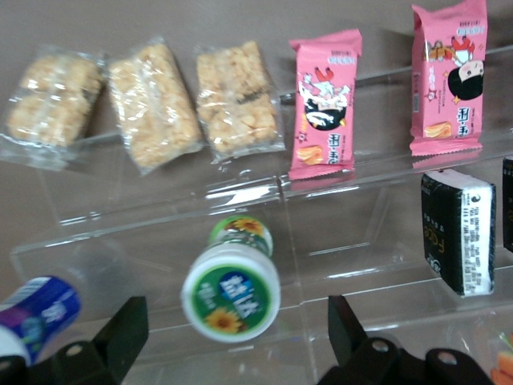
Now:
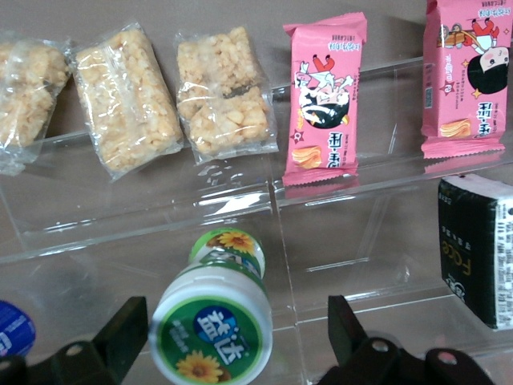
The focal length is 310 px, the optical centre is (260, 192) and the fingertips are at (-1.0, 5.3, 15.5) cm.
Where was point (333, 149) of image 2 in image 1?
[332, 148]
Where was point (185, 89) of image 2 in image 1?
[204, 96]
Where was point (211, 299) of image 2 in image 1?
[231, 266]
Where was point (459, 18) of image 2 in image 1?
[440, 35]
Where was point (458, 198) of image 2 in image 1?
[435, 189]
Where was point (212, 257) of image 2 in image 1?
[230, 237]
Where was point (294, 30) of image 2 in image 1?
[299, 47]
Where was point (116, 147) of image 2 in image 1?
[145, 147]
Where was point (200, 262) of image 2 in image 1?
[221, 240]
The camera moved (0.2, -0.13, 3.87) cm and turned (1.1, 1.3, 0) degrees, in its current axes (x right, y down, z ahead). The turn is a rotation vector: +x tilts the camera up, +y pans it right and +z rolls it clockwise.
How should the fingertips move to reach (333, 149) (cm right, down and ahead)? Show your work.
Same point in image 1: (332, 148)
Lens distortion: small
With the camera's turn undone = (332, 148) rotated by (-1.1, -1.3, 0) degrees = (324, 154)
Disparity in x = 324 − 333 = -9 px, too small to triangulate
Estimated depth ≈ 22.4 cm
Right of the camera = (x − centre x) × depth ÷ focal length = (333 − 260) × 22.4 ÷ 310 = 5.3 cm
Down from the camera = (y − centre y) × depth ÷ focal length = (149 − 192) × 22.4 ÷ 310 = -3.1 cm
Offset = (right, down, depth) − fingertips = (5.3, -3.1, 22.4) − (-1.0, 5.3, 15.5) = (6.3, -8.4, 6.9) cm
Between the fingers? no
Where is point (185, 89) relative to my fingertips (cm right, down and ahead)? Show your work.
Same point in image 1: (204, 96)
Lens distortion: small
With the camera's turn undone = (204, 96) rotated by (-1.1, -1.3, 0) degrees = (197, 102)
Disparity in y = 102 − 89 = 13 px
Pixels from centre = 102 − 192 = -90 px
Depth = (focal length × move down − pixels from centre × move ahead) ÷ disparity = (310 × (-0.13) − (-90) × 3.87) ÷ 13 = (-40.3 − (-348.3)) ÷ 13 = 308 ÷ 13 = 23.7 cm
Right of the camera = (x − centre x) × depth ÷ focal length = (185 − 260) × 23.7 ÷ 310 = -5.7 cm
Down from the camera = (y − centre y) × depth ÷ focal length = (89 − 192) × 23.7 ÷ 310 = -7.9 cm
Offset = (right, down, depth) − fingertips = (-5.7, -7.9, 23.7) − (-1.0, 5.3, 15.5) = (-4.7, -13.2, 8.2) cm
Between the fingers? no
